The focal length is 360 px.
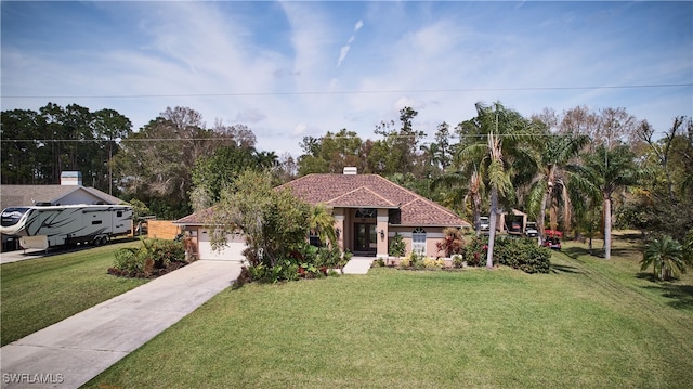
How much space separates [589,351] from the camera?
33.4 feet

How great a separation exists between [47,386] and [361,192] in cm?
1724

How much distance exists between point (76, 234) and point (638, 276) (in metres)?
36.1

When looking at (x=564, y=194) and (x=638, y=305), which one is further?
(x=564, y=194)

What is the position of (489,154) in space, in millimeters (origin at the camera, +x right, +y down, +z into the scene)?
(7890, -2203, 19547)

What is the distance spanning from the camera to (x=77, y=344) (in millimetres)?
10812

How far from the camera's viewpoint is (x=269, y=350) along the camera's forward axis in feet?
33.9

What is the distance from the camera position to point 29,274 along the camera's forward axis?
1861 centimetres

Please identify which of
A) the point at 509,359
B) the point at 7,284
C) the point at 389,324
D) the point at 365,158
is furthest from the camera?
the point at 365,158

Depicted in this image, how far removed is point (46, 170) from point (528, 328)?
7043 centimetres

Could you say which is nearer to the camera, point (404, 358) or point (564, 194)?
point (404, 358)

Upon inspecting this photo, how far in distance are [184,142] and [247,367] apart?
42.4m

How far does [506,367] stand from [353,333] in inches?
177

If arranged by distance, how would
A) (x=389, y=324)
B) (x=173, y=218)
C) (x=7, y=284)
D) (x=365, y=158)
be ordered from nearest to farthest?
1. (x=389, y=324)
2. (x=7, y=284)
3. (x=173, y=218)
4. (x=365, y=158)

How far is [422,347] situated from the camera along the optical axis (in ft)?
34.3

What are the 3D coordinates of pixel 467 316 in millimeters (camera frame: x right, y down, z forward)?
(4309, 4367, 12688)

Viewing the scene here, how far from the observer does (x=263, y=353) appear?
10.1 m

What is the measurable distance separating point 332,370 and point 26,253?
2667 centimetres

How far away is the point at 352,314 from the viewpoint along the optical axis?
1298 cm

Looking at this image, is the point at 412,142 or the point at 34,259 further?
the point at 412,142

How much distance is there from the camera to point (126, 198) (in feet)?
149

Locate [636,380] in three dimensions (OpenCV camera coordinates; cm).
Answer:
(707, 454, 867)

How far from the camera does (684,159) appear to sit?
2730 centimetres
